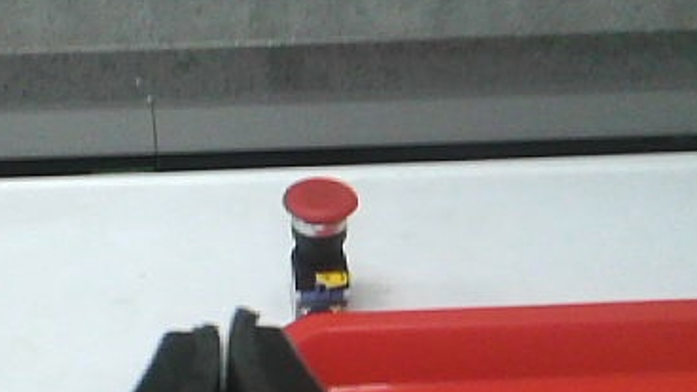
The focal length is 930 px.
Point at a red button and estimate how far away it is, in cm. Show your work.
Position in the image: (322, 201)
Edges: (285, 200), (357, 200)
Apparent size = 357 - 285 = 72 px
Real size ≈ 3.7 cm
Depth = focal length × real size / apparent size = 930 × 3.7 / 72 = 47.8 cm
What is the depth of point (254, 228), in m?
0.58
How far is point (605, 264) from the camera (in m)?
0.55
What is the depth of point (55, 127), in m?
0.62
